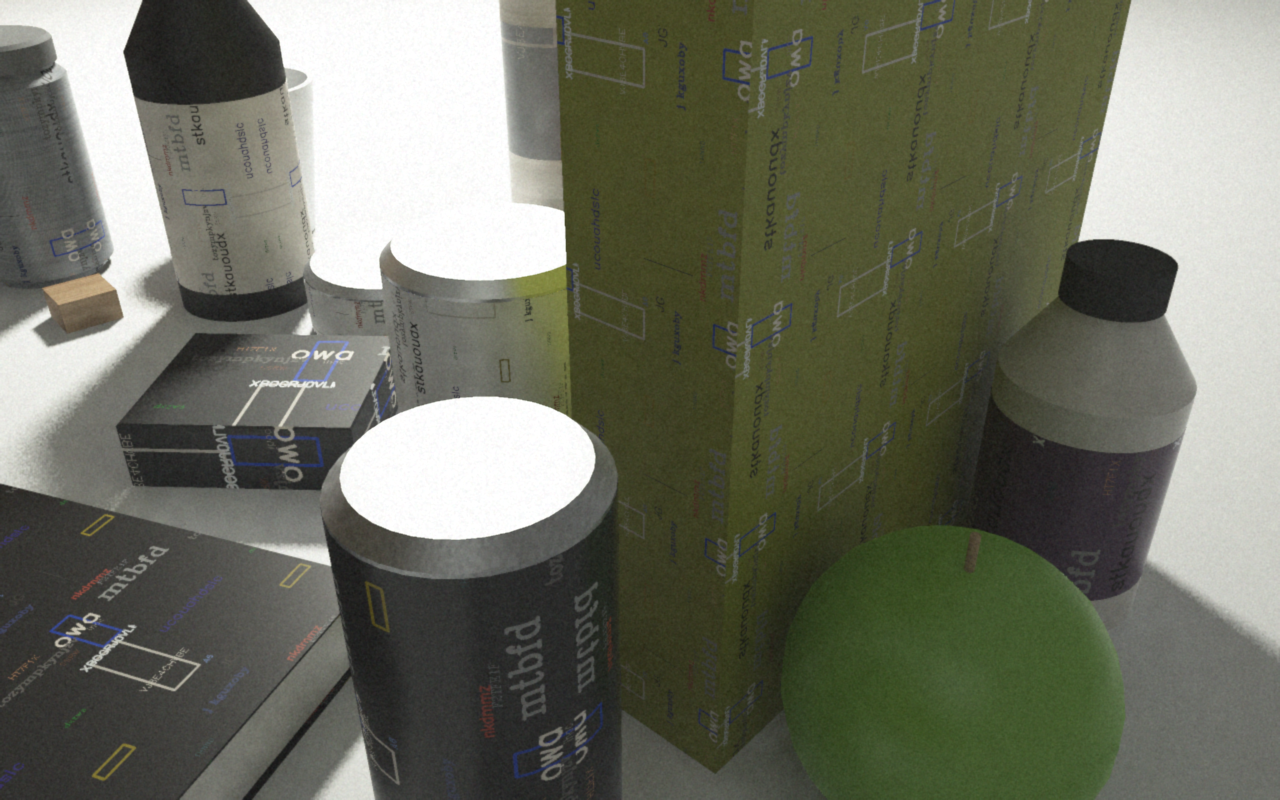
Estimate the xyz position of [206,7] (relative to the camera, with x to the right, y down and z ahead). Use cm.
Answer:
(-19.2, -17.4, 48.0)

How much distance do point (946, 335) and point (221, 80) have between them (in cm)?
34.8

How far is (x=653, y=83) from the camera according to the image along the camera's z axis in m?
0.218

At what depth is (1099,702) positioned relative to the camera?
0.800 feet

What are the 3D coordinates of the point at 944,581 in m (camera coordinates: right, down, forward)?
(0.071, 0.042, 0.253)

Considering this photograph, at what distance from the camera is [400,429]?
20.3 centimetres

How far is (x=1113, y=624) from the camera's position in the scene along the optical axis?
1.144 ft

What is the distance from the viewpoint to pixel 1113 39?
0.332m

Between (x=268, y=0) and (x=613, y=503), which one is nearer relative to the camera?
(x=613, y=503)

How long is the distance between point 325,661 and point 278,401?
0.435 feet

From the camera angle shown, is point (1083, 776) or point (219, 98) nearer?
point (1083, 776)

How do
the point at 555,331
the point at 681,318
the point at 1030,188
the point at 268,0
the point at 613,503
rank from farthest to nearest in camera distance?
the point at 268,0 → the point at 1030,188 → the point at 555,331 → the point at 681,318 → the point at 613,503

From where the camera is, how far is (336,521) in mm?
183

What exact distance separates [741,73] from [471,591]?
0.107 metres

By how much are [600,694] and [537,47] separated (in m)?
0.471

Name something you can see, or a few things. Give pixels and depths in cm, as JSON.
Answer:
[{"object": "block", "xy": [83, 303], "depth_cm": 53.0}, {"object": "box", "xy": [257, 410], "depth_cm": 41.2}]

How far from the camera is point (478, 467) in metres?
0.192

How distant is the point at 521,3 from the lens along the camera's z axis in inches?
23.29
